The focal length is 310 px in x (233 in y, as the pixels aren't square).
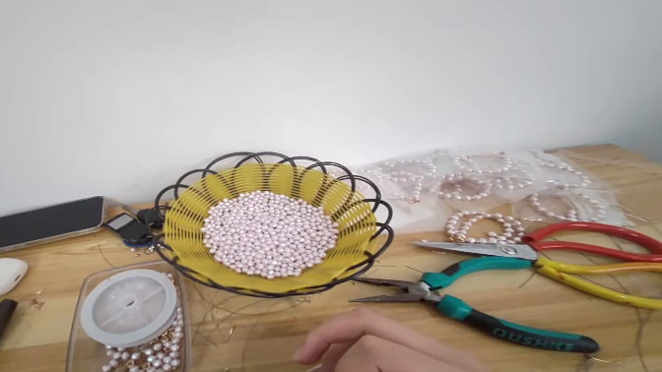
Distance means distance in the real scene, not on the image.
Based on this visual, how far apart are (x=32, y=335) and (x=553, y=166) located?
58.9 cm

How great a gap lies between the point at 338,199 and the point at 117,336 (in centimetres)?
26.0

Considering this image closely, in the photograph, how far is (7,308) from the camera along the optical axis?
19.8 centimetres

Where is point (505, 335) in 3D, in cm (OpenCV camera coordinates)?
(11.8, 14.3, 26.3)

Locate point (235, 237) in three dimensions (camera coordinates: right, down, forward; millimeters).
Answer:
(-93, 68, 294)

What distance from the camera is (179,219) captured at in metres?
0.279

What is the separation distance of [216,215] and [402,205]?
209mm

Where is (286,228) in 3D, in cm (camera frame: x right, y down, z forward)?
(-4.5, 5.8, 31.1)

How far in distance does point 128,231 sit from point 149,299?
0.109 m

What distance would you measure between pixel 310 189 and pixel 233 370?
23.3 cm

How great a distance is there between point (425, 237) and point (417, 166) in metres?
0.126

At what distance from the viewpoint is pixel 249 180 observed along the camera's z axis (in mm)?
352

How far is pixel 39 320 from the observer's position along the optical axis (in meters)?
0.212

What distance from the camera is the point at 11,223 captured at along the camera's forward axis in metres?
0.280

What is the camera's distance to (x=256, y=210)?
331 mm

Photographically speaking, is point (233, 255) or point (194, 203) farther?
point (194, 203)

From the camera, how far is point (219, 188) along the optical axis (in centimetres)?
33.7

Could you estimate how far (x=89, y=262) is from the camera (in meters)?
0.267

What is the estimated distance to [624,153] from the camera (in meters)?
0.513
